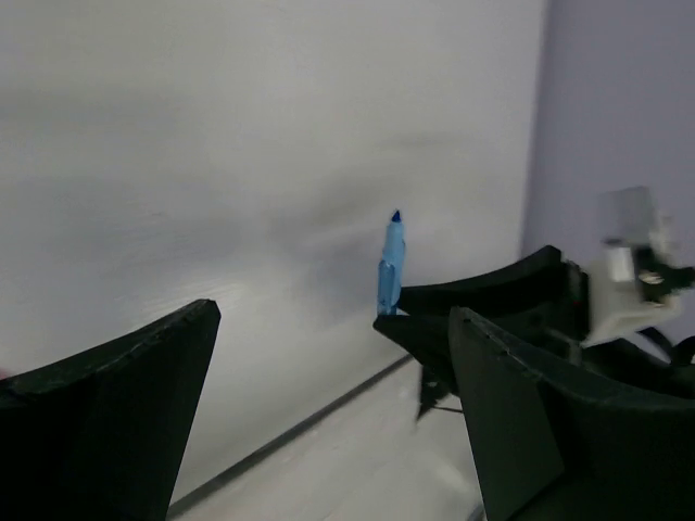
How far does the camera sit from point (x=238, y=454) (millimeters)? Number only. 390
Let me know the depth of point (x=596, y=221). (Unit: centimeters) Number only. 74.9
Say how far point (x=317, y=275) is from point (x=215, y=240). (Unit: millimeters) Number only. 120
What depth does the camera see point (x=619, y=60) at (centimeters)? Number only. 67.1
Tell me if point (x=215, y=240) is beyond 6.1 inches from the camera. Yes.
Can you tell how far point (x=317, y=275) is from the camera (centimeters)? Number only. 42.1
